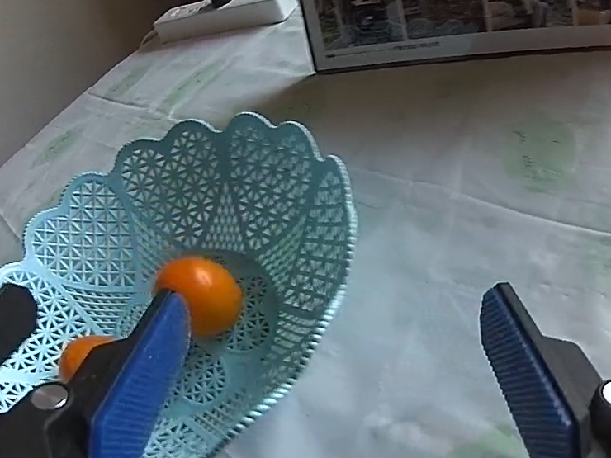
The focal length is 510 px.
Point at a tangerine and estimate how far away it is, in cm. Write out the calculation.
Position in the image: (199, 280)
Edge pixels: (171, 260), (232, 325)
Size in the image = sqrt((232 - 171)^2 + (325 - 260)^2) = 89 px
Real size ≈ 4.1 cm
Distance from the camera = focal length * real size / size in the image = 510 * 4.1 / 89 = 23.5 cm
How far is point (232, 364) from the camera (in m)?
0.22
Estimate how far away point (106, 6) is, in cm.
83.3
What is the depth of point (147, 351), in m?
0.09
